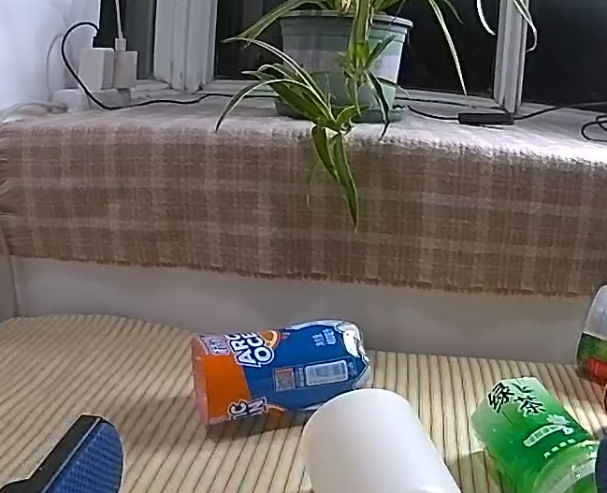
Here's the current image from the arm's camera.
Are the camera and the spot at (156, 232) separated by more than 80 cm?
nope
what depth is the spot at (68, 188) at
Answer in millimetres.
about 531 mm
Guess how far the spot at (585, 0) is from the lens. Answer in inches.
about 41.6 in
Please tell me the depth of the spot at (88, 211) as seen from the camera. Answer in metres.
about 0.536 m
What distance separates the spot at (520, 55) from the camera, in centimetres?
about 109.9 cm
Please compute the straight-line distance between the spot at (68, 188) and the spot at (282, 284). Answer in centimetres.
about 23.2 cm
